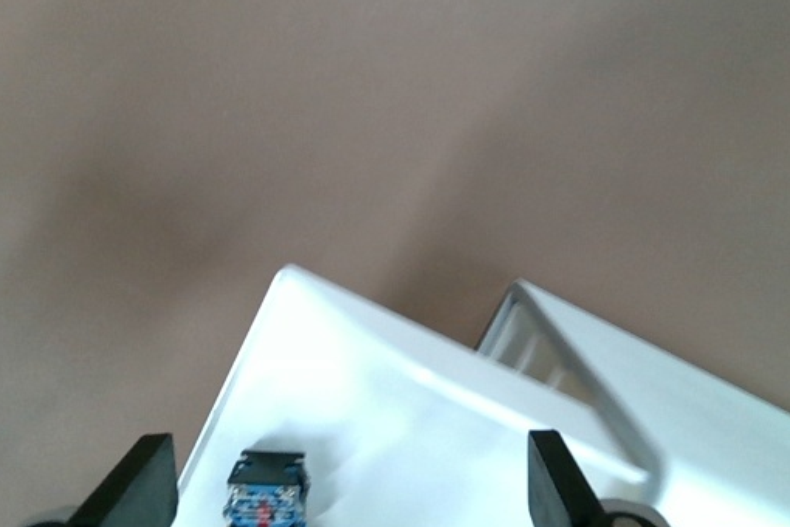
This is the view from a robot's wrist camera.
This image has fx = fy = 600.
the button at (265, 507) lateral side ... left
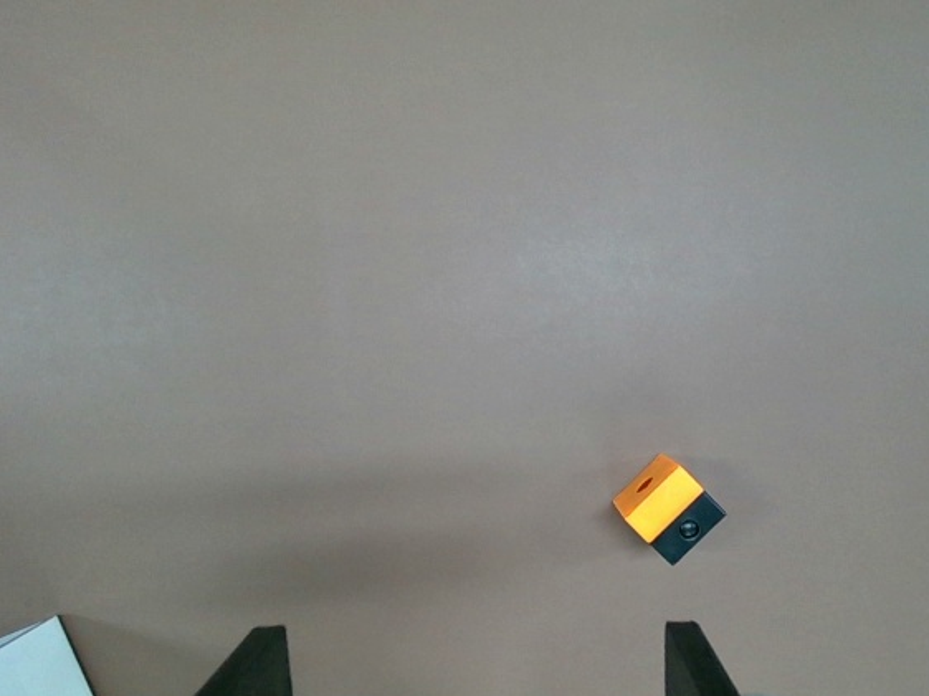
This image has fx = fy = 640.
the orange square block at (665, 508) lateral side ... right
